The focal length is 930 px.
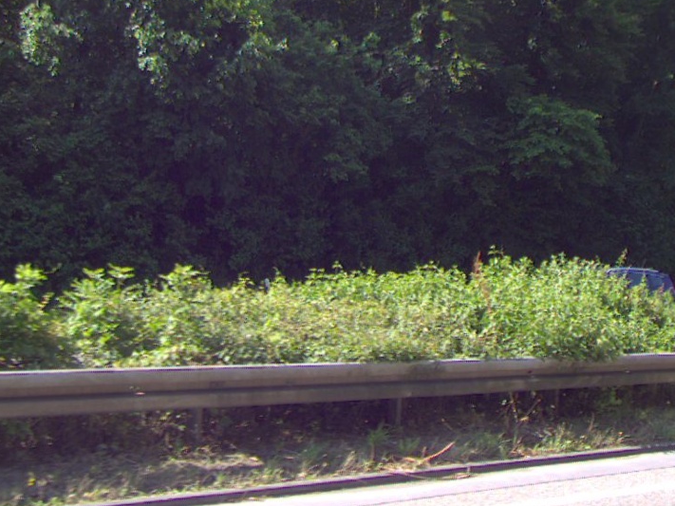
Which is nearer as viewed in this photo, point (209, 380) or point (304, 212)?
point (209, 380)

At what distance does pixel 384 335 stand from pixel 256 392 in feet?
4.37

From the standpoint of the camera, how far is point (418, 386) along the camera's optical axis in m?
8.14

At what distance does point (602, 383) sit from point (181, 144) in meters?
15.3

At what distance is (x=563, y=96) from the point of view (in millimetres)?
32364

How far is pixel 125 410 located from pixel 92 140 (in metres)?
17.7

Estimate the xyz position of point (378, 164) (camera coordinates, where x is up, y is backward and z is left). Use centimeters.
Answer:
(264, -2955, -120)

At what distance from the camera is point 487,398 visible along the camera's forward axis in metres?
9.82

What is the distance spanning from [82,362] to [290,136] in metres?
24.8

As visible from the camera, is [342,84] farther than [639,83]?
No

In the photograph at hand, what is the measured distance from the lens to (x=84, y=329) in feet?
24.9

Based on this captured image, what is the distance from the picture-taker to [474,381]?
27.7ft

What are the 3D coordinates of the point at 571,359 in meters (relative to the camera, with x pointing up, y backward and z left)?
(-1.00, -9.32, -2.25)

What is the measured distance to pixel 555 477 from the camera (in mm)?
7220

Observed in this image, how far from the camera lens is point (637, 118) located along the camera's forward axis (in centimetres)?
3645

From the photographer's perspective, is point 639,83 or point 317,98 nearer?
point 317,98

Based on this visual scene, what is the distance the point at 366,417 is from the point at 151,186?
56.3 ft

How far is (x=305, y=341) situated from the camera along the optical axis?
25.7ft

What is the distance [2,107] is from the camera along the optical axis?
972 inches

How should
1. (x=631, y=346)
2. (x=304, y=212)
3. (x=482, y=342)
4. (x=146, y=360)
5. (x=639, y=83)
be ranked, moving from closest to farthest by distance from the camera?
(x=146, y=360) < (x=482, y=342) < (x=631, y=346) < (x=304, y=212) < (x=639, y=83)

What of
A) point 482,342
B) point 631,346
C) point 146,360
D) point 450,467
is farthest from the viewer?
point 631,346

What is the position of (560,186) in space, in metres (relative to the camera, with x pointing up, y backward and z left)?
(2.21, -33.61, -7.69)

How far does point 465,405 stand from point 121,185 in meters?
17.0
